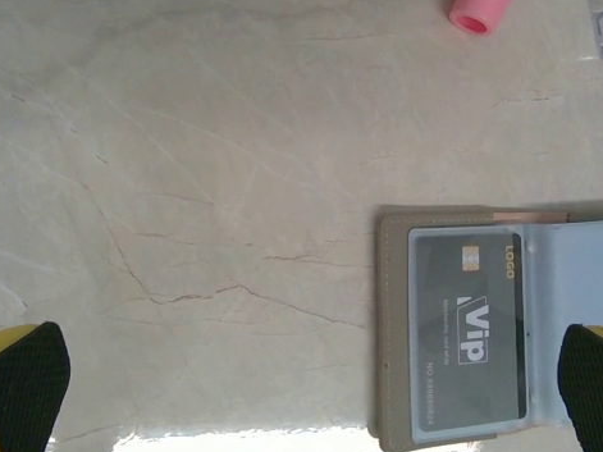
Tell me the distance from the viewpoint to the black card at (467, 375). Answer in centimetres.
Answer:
22.5 cm from the camera.
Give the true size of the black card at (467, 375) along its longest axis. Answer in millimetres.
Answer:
It's 86 mm long.
